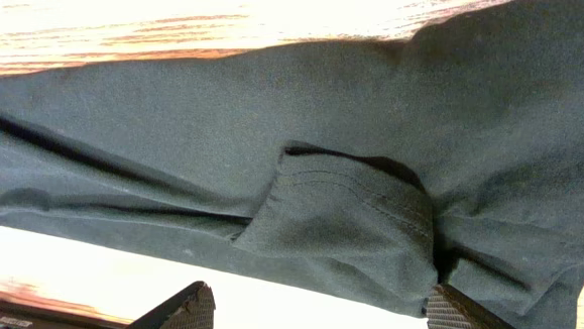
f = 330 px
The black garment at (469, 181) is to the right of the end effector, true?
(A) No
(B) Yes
B
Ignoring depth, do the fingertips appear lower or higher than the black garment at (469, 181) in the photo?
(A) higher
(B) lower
B
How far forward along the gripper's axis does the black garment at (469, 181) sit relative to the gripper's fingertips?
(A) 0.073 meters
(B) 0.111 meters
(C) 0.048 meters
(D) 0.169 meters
A
